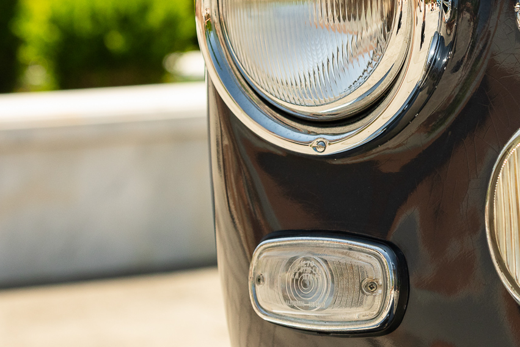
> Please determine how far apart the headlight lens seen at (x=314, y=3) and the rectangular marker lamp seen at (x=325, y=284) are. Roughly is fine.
Best guess: 21 cm.
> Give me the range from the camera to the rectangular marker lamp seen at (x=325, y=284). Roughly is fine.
It's about 114 cm away.
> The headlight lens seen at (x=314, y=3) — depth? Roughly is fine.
Estimated at 112 cm.
